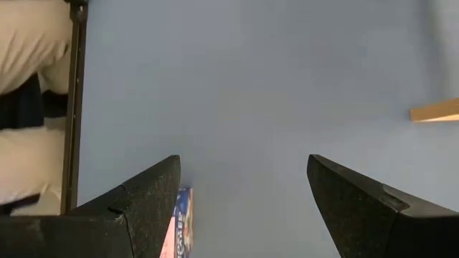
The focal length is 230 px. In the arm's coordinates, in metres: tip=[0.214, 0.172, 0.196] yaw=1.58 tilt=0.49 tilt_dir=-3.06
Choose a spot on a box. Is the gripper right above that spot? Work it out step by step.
Box: pixel (177, 246)
Where the gripper would land: (241, 160)
Gap right in the image ≈ -0.060 m
Gap up in the image ≈ -0.075 m
Image right, in the arm's axes = (cos(yaw), sin(yaw)) = (cos(1.58), sin(1.58)) = (-0.009, 1.000)
Image up, in the arm's axes = (-sin(yaw), cos(yaw)) = (-1.000, -0.009)
Move = gap right × image right + gap up × image up = -0.060 × (-0.009, 1.000) + (-0.075) × (-1.000, -0.009) = (0.076, -0.059) m
Target = tip + move = (0.214, 0.172) + (0.076, -0.059) = (0.290, 0.113) m
Distance to move = √(0.076² + (-0.059)²) = 0.096 m
Lined up (within 0.02 m)? 0.096 ≥ 0.02, so no
